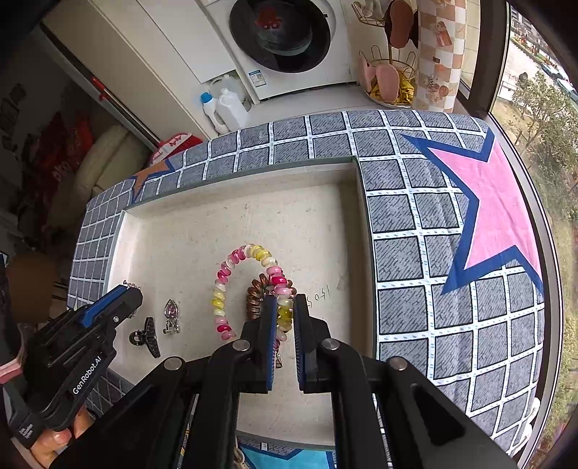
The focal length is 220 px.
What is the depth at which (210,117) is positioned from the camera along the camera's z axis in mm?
1034

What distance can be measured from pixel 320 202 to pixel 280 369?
5.57 inches

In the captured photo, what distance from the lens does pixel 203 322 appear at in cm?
18.4

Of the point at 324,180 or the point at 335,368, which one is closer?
the point at 335,368

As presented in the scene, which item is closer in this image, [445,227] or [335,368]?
[335,368]

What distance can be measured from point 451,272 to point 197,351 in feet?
0.74

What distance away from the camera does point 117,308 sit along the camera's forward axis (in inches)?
5.34

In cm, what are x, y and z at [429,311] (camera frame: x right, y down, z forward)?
(10.7, 4.8, 13.1)

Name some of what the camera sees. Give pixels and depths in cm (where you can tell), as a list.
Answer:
- brown coil hair tie [254,297]
- small silver pendant [171,313]: 18.8 cm
- pink-and-yellow bead bracelet [231,274]

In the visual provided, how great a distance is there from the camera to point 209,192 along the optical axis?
0.21m

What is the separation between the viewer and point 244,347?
0.07 m

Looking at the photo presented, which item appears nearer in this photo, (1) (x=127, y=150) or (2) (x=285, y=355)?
(2) (x=285, y=355)

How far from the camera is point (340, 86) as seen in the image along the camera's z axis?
1.00 meters

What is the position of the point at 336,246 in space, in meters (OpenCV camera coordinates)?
(0.042, 0.001, 0.170)

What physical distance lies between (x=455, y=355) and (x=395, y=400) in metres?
0.12

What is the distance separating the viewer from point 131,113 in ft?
2.38

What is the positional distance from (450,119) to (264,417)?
1.155ft

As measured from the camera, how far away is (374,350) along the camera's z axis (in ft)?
0.37
